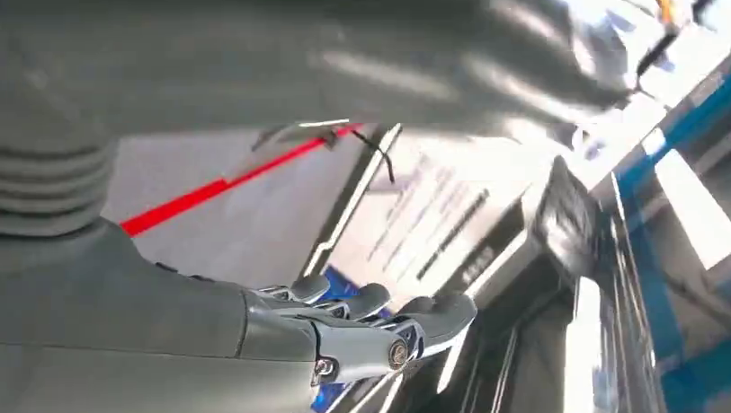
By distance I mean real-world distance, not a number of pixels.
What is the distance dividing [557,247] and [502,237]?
3.453 meters

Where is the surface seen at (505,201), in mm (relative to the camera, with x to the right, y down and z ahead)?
(1921, -65, 5363)

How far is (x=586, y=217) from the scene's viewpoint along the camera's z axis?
9.759 feet

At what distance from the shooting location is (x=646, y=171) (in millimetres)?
3418

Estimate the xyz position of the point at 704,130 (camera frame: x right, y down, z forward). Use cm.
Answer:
(266.5, -59.7, 308.0)

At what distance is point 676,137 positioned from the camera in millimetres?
3220

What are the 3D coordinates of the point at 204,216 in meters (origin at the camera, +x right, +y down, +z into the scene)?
(-1.303, 0.085, 3.119)

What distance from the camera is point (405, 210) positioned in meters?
6.139

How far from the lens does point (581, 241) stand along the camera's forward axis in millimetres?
2618

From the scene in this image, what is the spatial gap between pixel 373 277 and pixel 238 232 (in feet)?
11.670

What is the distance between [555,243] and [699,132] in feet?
6.340

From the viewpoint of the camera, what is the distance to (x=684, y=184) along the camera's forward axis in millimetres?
2623

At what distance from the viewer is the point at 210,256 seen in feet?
12.195

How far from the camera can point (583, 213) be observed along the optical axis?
2974 millimetres

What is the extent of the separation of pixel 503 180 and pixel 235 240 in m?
3.510

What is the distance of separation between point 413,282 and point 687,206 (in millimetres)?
4569

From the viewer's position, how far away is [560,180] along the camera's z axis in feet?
9.597

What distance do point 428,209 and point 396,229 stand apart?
2.303 feet
